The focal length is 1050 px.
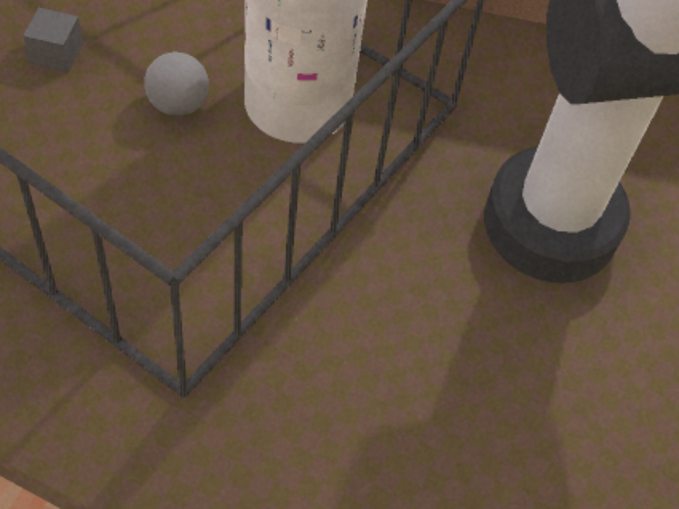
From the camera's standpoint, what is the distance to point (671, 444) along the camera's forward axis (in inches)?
24.74

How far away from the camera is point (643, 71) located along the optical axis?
0.520 m

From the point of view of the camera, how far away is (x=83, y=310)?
63.6 cm

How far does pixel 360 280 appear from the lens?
0.671m
